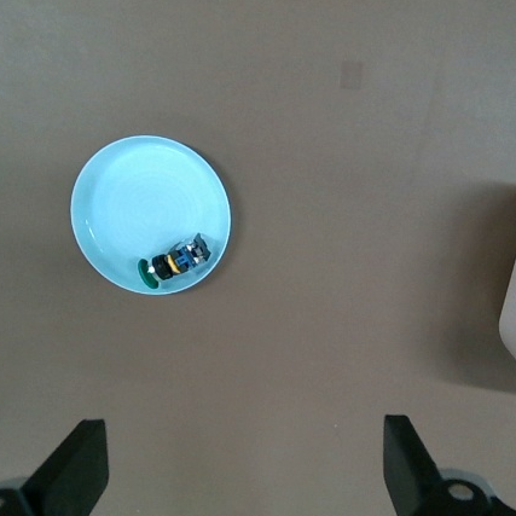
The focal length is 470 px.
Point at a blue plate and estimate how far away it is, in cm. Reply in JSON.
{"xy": [146, 192], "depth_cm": 54.4}
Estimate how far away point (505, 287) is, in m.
0.560
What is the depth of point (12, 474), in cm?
64.2
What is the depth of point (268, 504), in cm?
64.1
